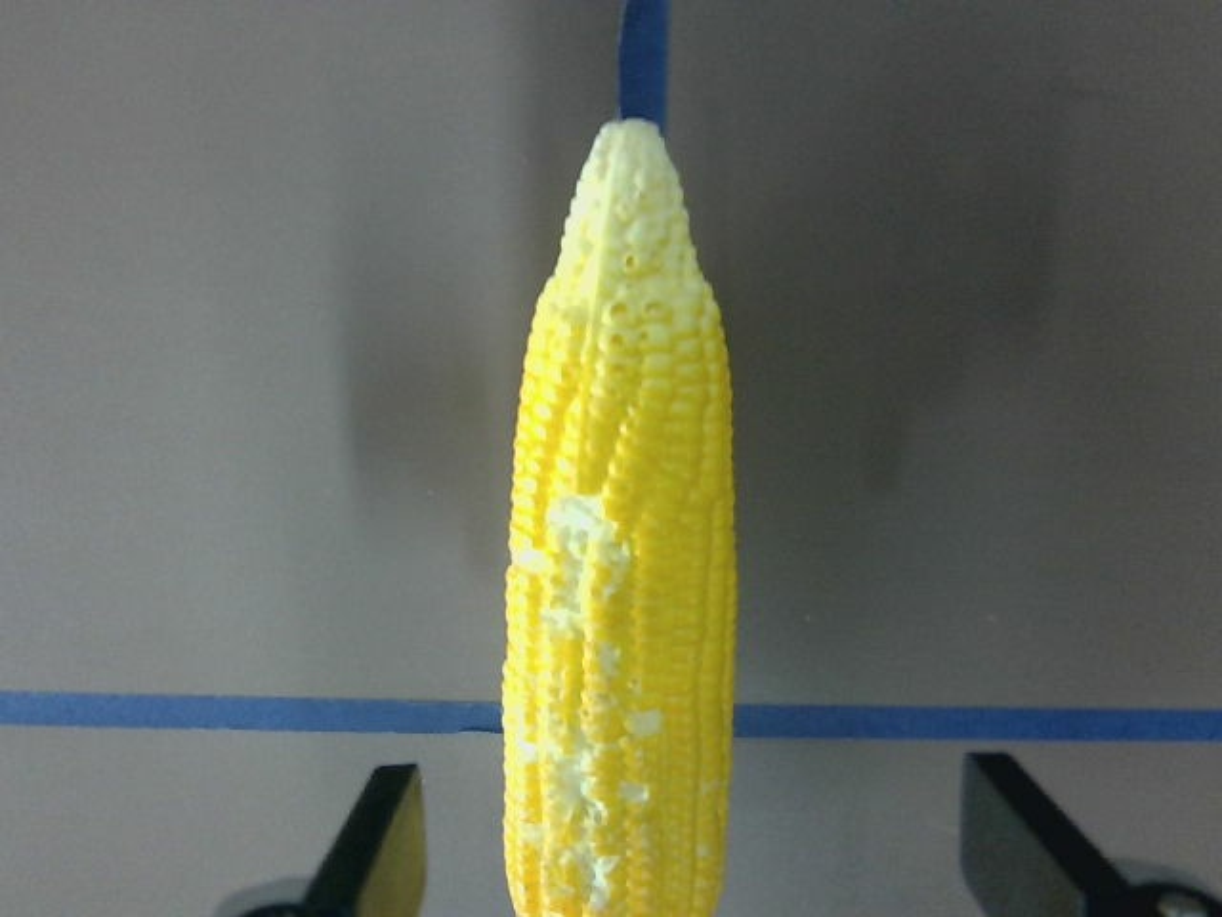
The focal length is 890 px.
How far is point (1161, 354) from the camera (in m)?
0.204
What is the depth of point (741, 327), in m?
0.202
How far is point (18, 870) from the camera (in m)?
0.245
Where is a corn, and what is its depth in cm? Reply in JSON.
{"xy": [621, 591], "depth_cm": 17.0}
